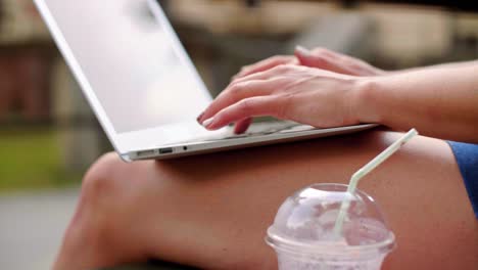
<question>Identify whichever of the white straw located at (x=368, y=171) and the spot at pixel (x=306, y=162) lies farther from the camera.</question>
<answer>the spot at pixel (x=306, y=162)</answer>
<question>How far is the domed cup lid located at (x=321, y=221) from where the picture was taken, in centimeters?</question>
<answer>90.8 centimeters</answer>
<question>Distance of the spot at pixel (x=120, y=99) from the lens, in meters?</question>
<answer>1.254 meters</answer>
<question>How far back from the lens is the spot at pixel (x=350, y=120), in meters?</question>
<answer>1.086 meters</answer>
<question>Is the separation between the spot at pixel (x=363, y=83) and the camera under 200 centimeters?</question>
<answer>yes</answer>
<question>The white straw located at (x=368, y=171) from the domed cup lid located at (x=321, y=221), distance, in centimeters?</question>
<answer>5.3 centimeters</answer>
